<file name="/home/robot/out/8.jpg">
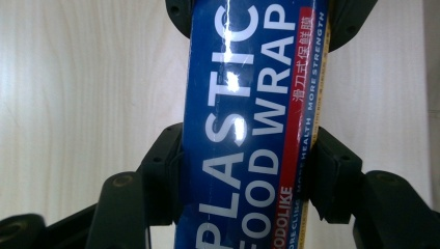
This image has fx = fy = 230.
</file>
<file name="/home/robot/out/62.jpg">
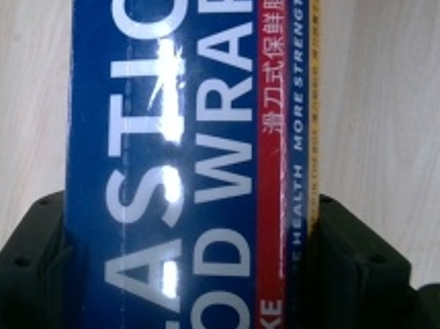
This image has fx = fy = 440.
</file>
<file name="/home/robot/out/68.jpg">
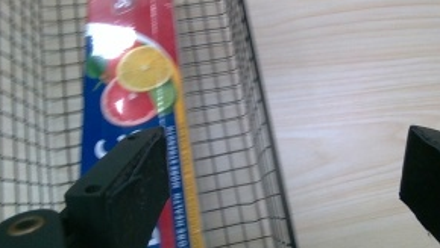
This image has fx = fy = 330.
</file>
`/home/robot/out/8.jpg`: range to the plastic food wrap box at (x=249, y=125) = 6.5 cm
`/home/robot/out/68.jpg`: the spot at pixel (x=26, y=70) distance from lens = 25.9 cm
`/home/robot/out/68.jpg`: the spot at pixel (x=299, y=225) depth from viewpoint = 23.6 cm
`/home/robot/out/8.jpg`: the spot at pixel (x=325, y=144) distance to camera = 7.3 cm
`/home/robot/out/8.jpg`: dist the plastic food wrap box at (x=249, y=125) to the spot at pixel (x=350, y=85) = 19.2 cm
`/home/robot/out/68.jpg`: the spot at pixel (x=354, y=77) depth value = 26.7 cm
